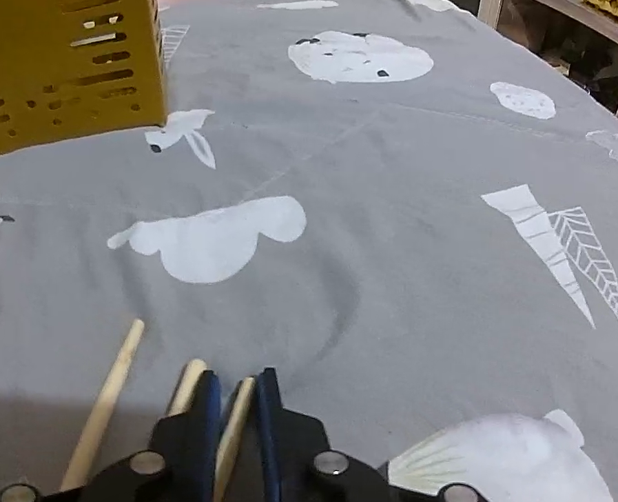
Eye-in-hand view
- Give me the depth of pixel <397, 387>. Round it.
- 13 cm.
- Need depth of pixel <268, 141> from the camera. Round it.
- 21 cm.
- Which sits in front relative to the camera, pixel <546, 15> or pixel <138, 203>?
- Pixel <138, 203>.
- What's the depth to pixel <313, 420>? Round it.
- 10 cm.
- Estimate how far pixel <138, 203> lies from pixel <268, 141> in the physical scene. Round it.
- 7 cm.
